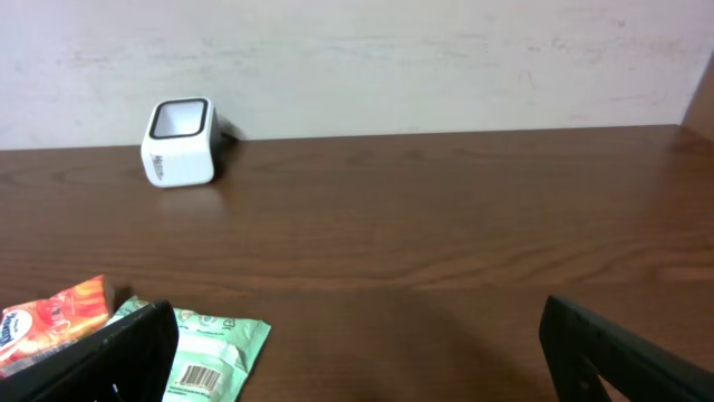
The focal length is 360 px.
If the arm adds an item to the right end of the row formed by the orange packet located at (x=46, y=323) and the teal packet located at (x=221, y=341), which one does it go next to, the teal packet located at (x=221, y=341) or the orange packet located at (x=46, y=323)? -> the teal packet
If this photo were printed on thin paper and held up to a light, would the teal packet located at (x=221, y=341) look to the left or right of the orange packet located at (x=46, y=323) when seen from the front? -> right
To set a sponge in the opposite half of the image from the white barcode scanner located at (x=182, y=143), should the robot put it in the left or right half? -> right
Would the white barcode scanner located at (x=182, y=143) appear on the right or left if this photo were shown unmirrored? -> left
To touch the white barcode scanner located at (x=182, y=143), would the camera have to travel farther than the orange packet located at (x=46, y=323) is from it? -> yes
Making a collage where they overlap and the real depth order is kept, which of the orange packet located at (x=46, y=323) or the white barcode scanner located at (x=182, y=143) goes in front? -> the orange packet
